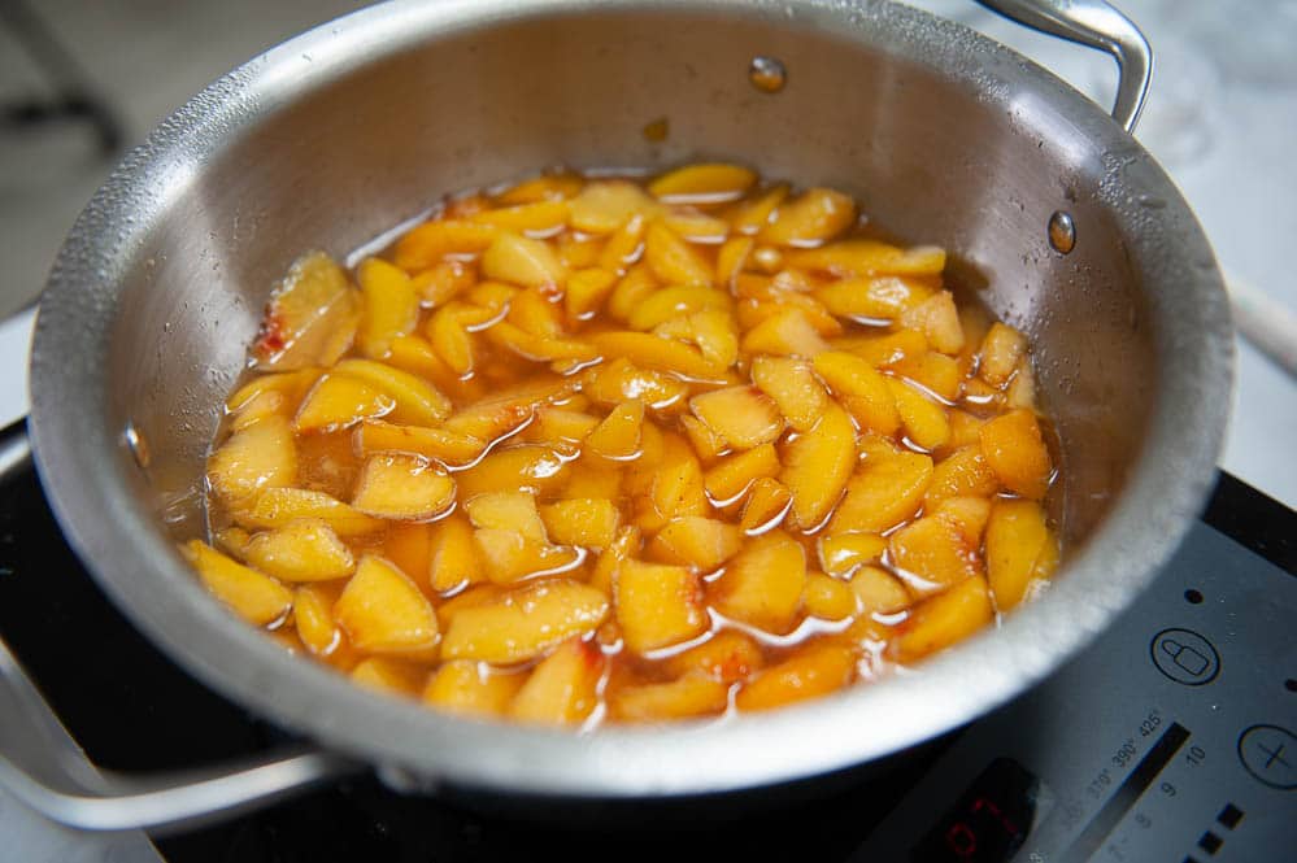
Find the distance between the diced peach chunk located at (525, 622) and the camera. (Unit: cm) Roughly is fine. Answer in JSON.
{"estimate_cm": 38}
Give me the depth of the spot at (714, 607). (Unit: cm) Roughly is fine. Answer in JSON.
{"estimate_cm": 40}
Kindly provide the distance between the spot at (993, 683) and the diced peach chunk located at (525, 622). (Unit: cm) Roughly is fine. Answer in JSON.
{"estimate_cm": 13}
